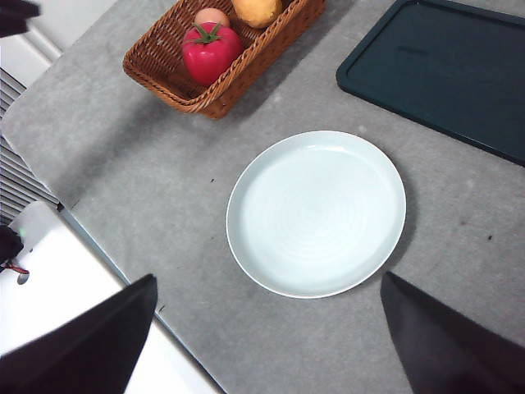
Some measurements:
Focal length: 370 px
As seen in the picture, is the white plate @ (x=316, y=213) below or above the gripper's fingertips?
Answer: above
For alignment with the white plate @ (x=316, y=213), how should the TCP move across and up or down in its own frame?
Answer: right by 49 mm, down by 86 mm
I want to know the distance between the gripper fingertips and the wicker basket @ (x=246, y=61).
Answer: approx. 373 mm
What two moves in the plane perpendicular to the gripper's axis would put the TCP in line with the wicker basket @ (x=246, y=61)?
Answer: left by 27 mm, up by 61 mm
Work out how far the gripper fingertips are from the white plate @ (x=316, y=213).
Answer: approx. 270 mm
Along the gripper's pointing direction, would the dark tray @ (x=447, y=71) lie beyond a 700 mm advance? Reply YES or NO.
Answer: NO
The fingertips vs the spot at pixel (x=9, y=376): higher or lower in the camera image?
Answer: higher
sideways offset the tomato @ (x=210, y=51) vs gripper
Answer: left by 73 mm
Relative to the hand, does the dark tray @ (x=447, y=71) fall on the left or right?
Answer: right
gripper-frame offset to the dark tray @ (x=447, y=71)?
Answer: right by 197 mm, up by 52 mm, forward by 328 mm
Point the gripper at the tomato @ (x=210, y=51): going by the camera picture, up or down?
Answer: up
